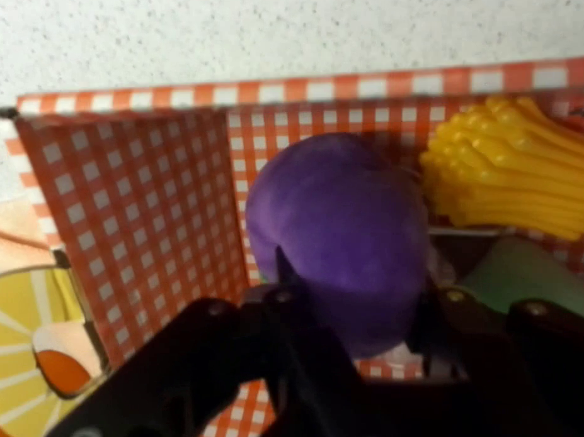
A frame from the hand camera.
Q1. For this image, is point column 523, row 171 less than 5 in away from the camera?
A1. No

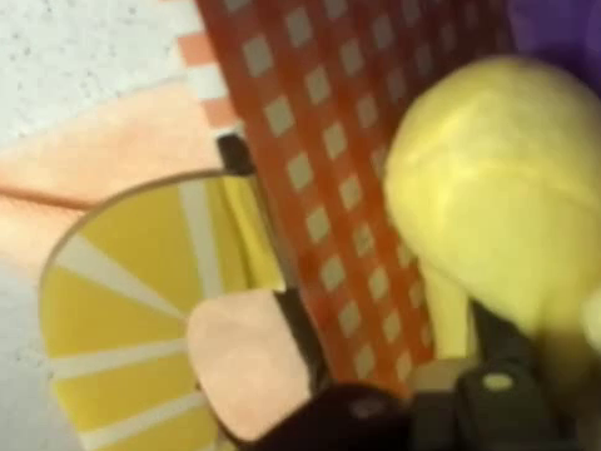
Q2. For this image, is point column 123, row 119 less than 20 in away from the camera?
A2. Yes

